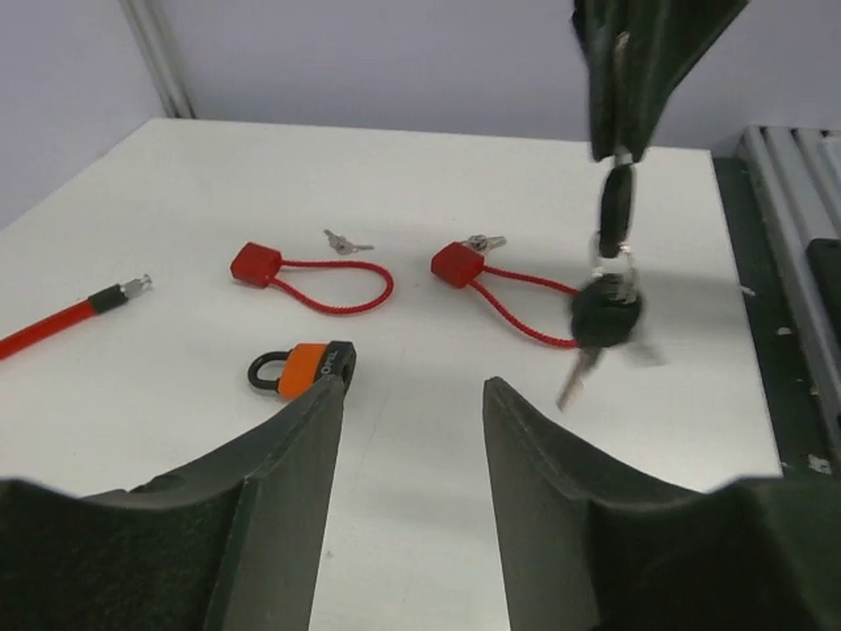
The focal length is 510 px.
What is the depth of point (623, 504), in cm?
6.3
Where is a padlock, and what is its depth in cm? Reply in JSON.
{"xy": [310, 362], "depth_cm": 34.0}
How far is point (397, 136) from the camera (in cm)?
60.6
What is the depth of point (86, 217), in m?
0.526
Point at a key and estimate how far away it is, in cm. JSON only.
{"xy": [606, 309], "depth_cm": 15.0}
